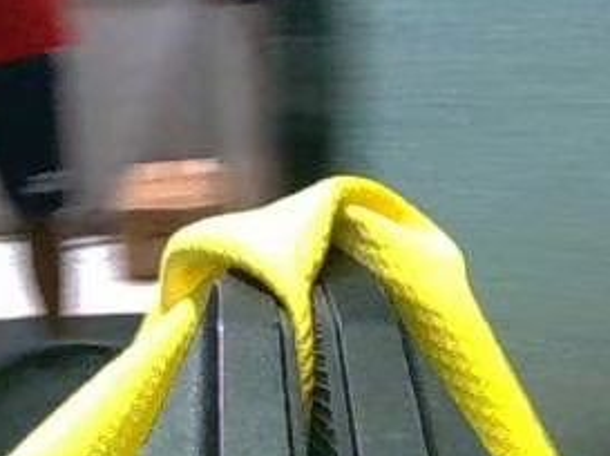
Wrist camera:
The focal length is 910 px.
quick check: pixel <327, 95> or the cloth at <367, 240> closer to cam? Reply in plain English.
Answer: Of pixel <327, 95> and the cloth at <367, 240>, the one in front from the camera's view is the cloth at <367, 240>.
quick check: pixel <365, 68> or pixel <459, 401> closer to cam? Reply in plain English.
Answer: Of pixel <365, 68> and pixel <459, 401>, the one in front from the camera's view is pixel <459, 401>.
quick check: pixel <244, 392> or pixel <191, 311> closer to cam? Reply in plain English.
Answer: Of pixel <244, 392> and pixel <191, 311>, the one in front from the camera's view is pixel <244, 392>.
How far into the scene is pixel <278, 253>, counting from the camera? Reply in plain English.
Answer: The distance between the lens and pixel <278, 253> is 95 millimetres.
